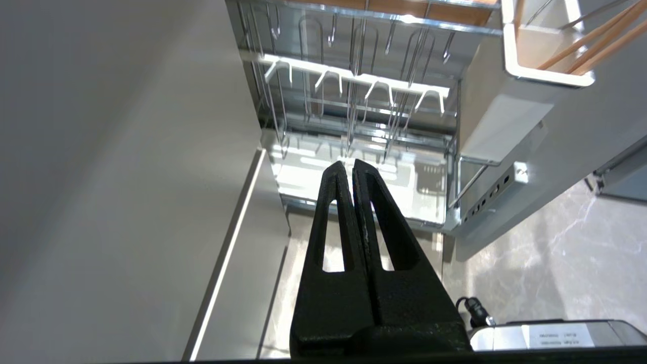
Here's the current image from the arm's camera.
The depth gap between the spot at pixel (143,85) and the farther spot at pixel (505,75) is one hundred forty-three millimetres.
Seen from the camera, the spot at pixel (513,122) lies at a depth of three hundred seventy-one millimetres.
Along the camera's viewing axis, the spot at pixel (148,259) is two hundred twenty-five millimetres out.
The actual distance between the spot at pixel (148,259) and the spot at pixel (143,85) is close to one hundred fifteen millimetres.
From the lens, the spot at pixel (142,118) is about one hundred ninety-two millimetres away.
